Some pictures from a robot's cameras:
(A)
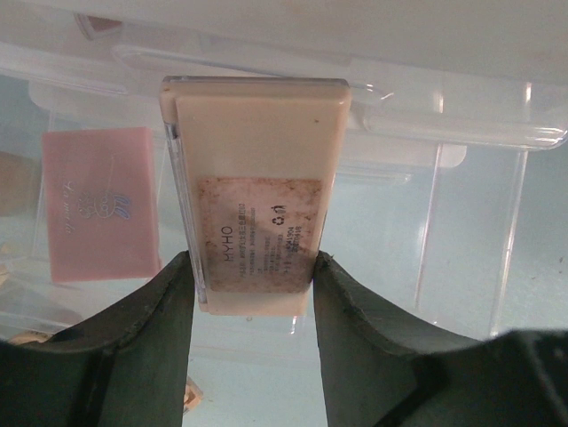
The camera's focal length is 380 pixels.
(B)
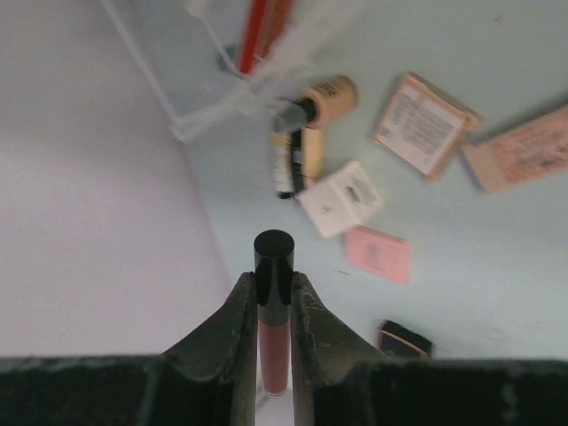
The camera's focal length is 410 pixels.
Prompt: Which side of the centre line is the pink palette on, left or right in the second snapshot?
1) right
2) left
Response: 1

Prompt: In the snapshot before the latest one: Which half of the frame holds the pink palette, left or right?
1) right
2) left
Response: 2

